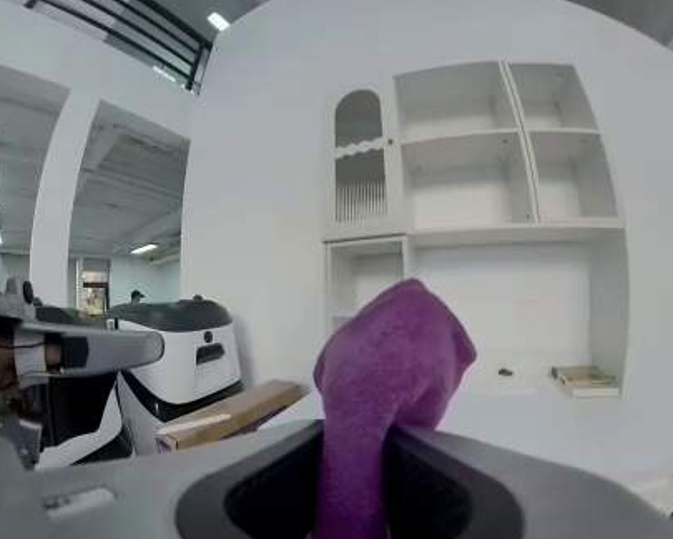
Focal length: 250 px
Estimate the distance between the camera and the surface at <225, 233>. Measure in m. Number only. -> 1.47
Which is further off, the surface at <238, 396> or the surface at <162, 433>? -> surface at <238, 396>
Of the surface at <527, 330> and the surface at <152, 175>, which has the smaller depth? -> surface at <527, 330>
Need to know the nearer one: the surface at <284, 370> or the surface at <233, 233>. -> surface at <284, 370>
